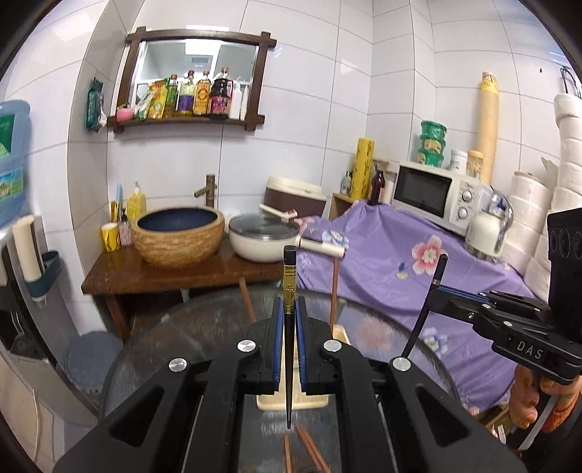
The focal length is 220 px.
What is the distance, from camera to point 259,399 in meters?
0.322

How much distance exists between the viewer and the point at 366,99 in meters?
1.181

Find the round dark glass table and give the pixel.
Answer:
(419, 346)

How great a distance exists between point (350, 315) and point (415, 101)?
116.2 cm

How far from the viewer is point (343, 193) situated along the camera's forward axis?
1340 millimetres

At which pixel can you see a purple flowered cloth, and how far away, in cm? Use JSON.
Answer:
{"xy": [393, 269], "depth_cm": 85.0}

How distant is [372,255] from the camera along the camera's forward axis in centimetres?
92.7

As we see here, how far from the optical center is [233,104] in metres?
0.845

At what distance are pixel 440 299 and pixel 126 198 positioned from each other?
120.1cm

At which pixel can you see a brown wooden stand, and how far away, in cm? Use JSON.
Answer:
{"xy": [175, 277], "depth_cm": 67.9}

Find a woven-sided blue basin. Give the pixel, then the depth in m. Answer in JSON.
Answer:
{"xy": [178, 237], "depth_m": 0.652}

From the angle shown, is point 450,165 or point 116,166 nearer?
point 116,166

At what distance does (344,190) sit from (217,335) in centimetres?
114.1

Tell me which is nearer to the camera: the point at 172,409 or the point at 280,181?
the point at 172,409

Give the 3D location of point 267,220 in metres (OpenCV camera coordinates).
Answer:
(-0.096, -0.101, 0.916)

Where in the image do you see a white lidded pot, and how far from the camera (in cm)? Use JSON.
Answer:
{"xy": [264, 237], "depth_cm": 77.7}

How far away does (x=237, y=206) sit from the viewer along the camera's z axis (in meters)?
1.143

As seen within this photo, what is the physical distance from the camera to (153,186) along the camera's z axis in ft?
2.985

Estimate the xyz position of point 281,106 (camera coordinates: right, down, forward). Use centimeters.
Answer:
(-4.8, -73.3, 101.3)

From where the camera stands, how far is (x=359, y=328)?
1.839 feet

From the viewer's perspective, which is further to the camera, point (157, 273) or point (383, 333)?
point (157, 273)

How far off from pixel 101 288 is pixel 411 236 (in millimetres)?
1228
